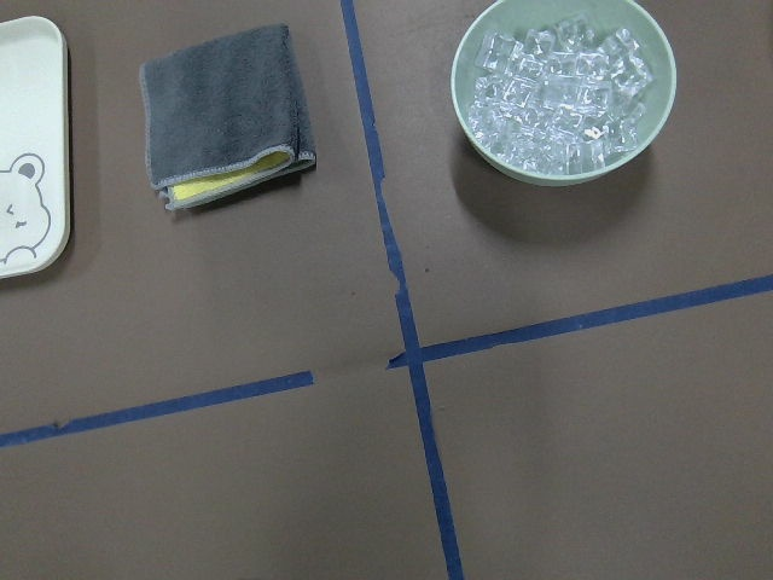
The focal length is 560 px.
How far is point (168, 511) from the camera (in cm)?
38.5
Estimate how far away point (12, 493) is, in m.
0.403
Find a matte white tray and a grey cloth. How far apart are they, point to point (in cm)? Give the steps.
Matte white tray: pixel (33, 47), depth ≈ 47.0 cm
Grey cloth: pixel (224, 99), depth ≈ 42.2 cm
Gap across the image ≈ 18.6 cm
Depth gap = 47.0 − 42.2 = 4.8 cm
Distance = √(gap across the image² + depth gap²) = √(18.6² + 4.8²) = 19.2 cm
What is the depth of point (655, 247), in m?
0.372
